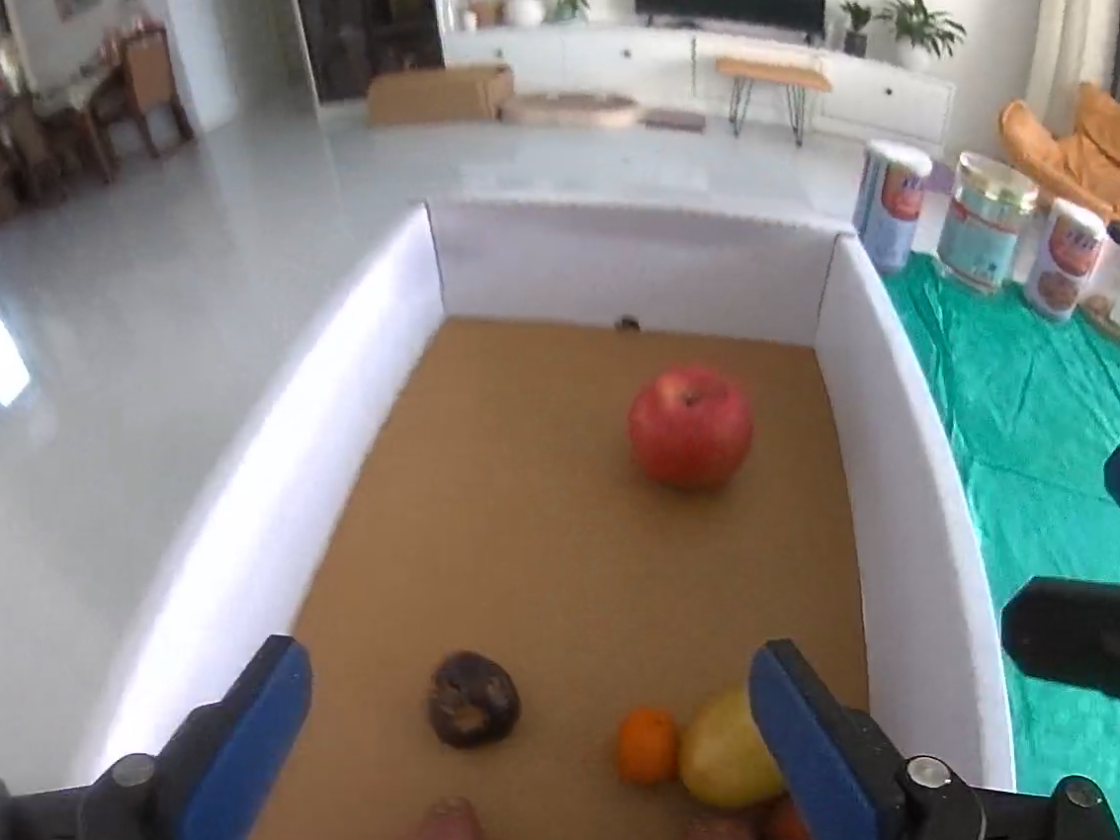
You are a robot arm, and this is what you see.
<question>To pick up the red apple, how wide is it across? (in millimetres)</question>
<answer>67</answer>
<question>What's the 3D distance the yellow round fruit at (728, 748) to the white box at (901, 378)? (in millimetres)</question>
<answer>188</answer>
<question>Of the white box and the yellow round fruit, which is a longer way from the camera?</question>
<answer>white box</answer>
